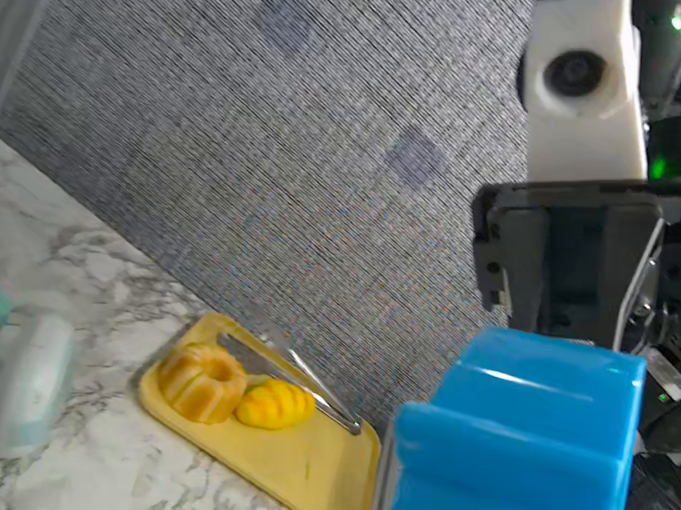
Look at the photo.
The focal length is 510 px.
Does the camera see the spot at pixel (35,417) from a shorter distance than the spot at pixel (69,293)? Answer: Yes
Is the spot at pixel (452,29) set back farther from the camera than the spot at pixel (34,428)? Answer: Yes
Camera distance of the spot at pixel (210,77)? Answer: About 0.751 m
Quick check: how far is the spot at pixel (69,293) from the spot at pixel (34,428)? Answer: About 0.232 m
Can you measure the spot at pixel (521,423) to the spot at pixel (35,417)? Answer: About 0.421 m
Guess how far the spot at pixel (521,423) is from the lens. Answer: About 0.089 m
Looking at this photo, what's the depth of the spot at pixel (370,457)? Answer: About 0.721 m
